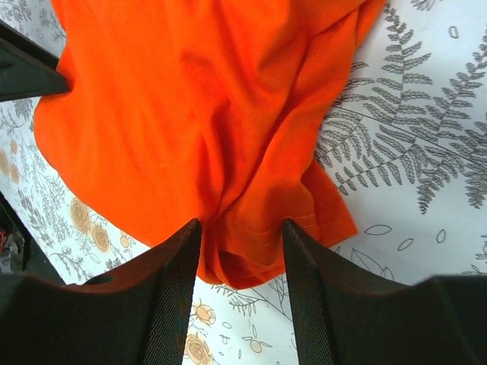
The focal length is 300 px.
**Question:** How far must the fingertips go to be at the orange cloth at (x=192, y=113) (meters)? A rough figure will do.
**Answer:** The gap is 0.06 meters.

